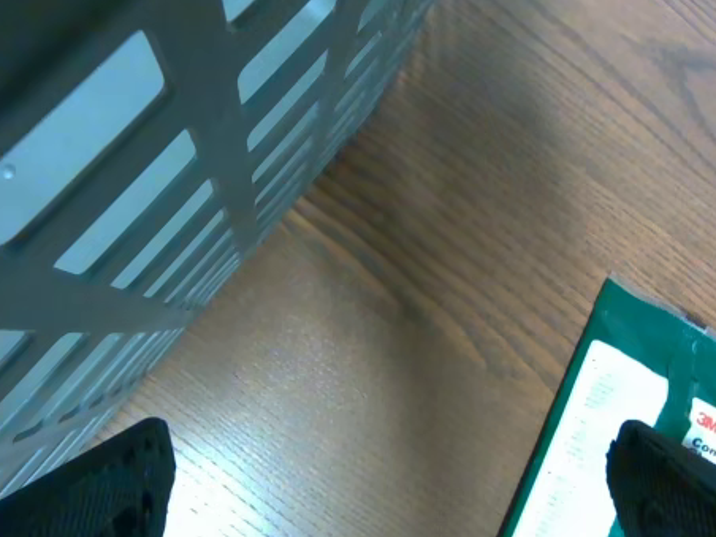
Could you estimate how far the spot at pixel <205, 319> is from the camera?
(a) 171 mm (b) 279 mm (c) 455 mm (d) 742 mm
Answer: (b) 279 mm
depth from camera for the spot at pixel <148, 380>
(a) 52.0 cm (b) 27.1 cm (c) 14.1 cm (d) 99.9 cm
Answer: (b) 27.1 cm
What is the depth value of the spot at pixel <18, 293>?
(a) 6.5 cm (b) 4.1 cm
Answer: (a) 6.5 cm
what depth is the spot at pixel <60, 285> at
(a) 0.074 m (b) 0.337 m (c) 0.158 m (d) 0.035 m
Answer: (a) 0.074 m
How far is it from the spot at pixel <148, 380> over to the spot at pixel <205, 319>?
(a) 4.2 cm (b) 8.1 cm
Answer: (a) 4.2 cm
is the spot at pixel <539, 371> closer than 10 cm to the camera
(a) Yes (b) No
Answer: (b) No
